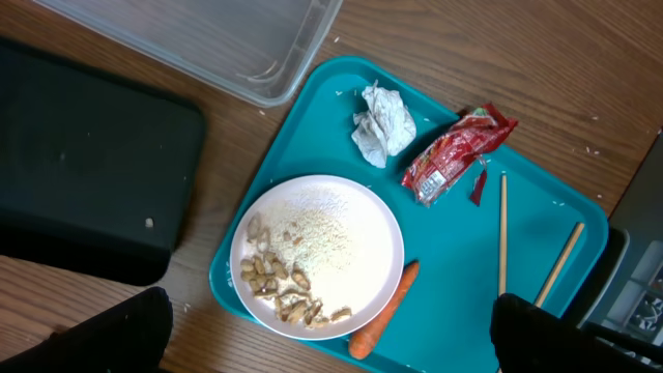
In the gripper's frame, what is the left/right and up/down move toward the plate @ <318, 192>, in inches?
Left: 0.6 inches; down: 3.5 inches.
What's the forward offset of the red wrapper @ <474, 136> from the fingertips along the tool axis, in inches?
Around 10.6 inches.
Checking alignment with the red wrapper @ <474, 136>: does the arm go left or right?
Right.
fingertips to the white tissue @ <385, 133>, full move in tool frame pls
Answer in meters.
Right: 0.052 meters; down: 0.024 meters; forward: 0.246 meters.
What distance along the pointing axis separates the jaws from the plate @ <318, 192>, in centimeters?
Around 24.9 centimeters.
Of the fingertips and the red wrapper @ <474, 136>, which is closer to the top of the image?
The red wrapper @ <474, 136>.
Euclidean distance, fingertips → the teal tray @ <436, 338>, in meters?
Around 0.380 meters.
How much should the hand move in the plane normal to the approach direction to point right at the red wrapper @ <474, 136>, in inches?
Right: 5.9 inches; down: 1.4 inches.
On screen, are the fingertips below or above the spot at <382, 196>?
Below.
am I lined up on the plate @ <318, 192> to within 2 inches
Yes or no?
No.
